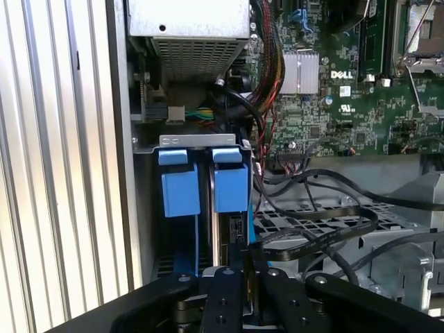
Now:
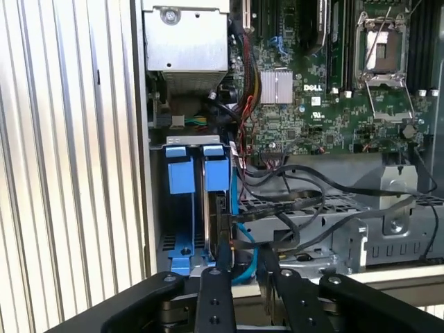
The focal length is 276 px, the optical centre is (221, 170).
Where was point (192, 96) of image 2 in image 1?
[194, 84]
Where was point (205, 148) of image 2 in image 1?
[214, 151]
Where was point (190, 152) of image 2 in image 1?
[192, 157]
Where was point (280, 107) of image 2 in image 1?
[302, 99]
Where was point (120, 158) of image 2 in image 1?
[106, 161]
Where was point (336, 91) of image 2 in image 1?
[372, 79]
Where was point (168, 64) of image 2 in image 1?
[162, 27]
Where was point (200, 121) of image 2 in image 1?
[206, 115]
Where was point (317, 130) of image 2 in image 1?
[346, 127]
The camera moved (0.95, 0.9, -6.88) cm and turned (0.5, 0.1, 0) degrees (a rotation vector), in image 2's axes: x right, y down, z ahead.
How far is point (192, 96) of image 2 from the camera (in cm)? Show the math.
Same point in image 1: (194, 84)
Lens distortion: small
Corrected for the turn = (194, 84) rotated by (-0.5, -0.1, 0) degrees = (194, 87)
Disparity in y = 87 - 96 = -9 px, too small to triangulate
Depth by eye ~ 34.8 cm
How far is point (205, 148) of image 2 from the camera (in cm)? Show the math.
Same point in image 1: (214, 151)
Lens distortion: small
Corrected for the turn = (214, 151) rotated by (-0.5, -0.1, 0) degrees = (214, 153)
Disparity in x = 214 - 205 = 9 px, too small to triangulate
Depth by eye ~ 22.9 cm
